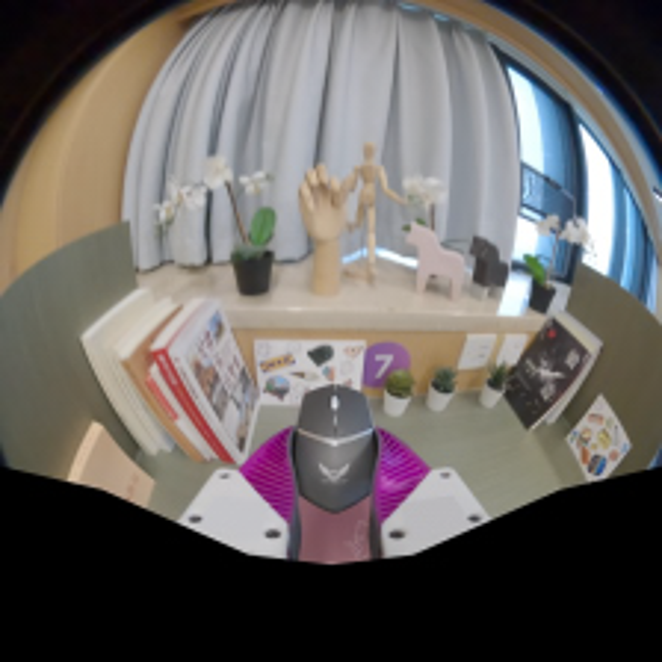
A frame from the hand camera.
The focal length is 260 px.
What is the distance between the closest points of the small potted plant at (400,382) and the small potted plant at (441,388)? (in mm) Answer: 49 mm
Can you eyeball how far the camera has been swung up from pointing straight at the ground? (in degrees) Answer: 61 degrees
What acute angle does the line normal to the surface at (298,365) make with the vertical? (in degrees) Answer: 80 degrees
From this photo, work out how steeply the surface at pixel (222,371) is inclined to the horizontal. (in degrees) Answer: 77 degrees
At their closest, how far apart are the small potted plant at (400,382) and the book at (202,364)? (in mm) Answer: 261 mm
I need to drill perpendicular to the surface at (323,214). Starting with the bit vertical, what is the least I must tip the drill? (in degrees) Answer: 82 degrees
